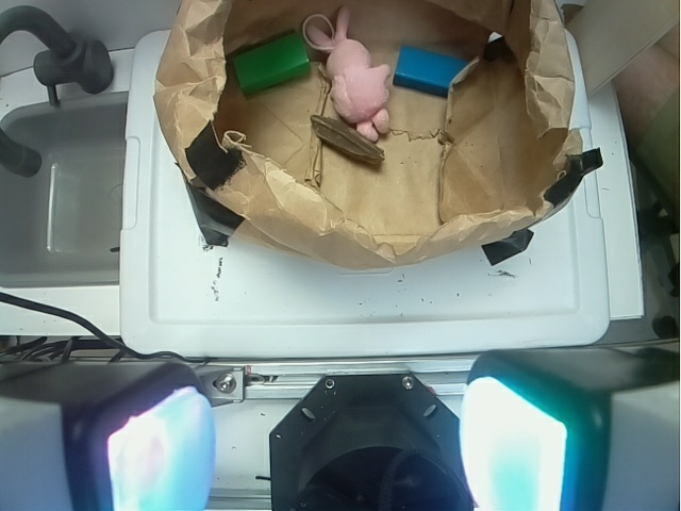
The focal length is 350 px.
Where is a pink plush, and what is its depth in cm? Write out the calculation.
Position in the image: (360, 93)
Edges: (336, 28), (382, 133)
Size in pixels = sqrt((382 - 336)^2 + (133 - 28)^2) = 115 px
Physical size ≈ 9.1 cm
Distance = focal length * physical size / size in pixels = 350 * 9.1 / 115 = 27.7 cm
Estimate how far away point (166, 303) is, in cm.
28.9
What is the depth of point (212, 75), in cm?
19.9
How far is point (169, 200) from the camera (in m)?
0.297
